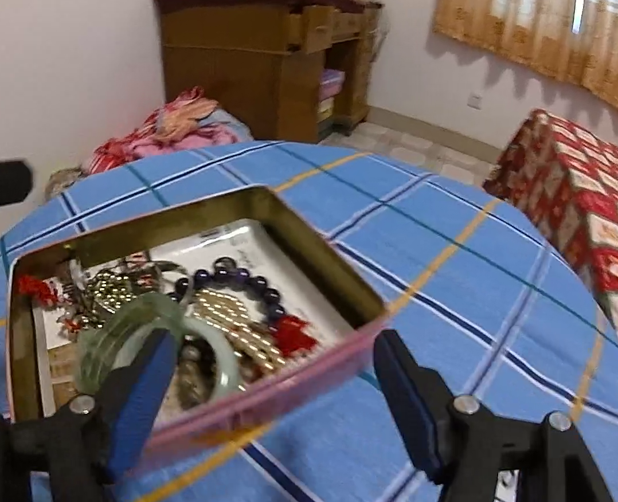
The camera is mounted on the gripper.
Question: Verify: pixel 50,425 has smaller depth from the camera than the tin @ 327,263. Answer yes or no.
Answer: Yes

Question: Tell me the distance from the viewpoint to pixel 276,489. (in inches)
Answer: 5.6

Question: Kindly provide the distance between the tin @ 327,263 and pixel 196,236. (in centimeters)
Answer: 10.6

